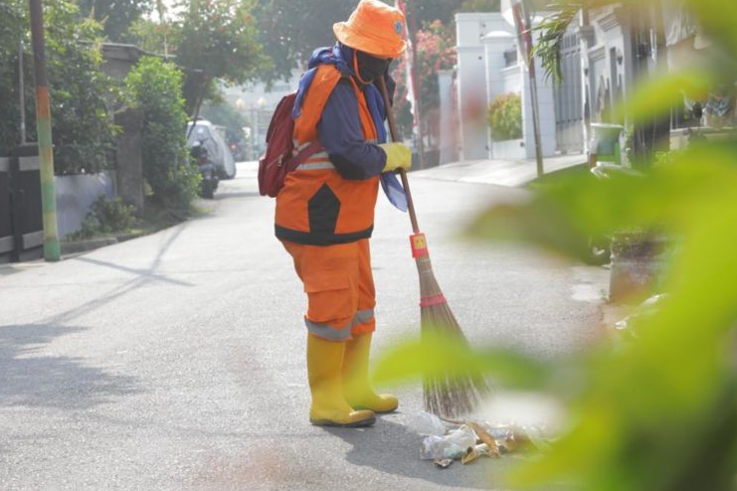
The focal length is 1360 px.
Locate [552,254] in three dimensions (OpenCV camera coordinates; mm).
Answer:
(50, 3, 374)

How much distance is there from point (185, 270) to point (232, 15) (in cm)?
1767

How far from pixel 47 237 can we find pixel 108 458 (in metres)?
9.68

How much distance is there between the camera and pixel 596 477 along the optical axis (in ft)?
1.01

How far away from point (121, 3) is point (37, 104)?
91.6 feet

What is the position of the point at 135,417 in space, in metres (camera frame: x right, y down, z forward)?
(-0.94, 0.69, 5.48)

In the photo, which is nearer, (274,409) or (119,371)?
(274,409)

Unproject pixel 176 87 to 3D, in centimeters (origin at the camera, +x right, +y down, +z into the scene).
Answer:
(-305, -250, 2164)

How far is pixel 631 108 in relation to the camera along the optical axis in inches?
15.4

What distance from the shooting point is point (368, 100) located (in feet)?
17.0

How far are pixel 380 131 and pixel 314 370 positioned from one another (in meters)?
0.94

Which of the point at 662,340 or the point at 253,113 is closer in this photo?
the point at 662,340

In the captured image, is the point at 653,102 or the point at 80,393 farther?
the point at 80,393

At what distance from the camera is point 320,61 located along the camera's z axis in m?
5.07

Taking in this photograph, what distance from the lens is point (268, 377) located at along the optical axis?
21.0 ft

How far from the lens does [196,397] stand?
19.3 feet

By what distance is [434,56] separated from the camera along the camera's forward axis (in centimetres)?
3694

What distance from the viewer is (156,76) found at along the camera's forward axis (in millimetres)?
21171

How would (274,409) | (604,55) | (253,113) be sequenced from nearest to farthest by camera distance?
(274,409), (604,55), (253,113)

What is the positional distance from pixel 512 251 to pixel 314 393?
488 centimetres

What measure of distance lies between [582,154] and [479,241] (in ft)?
0.57

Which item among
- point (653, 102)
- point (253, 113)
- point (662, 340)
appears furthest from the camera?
point (253, 113)

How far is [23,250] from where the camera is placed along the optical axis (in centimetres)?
1470
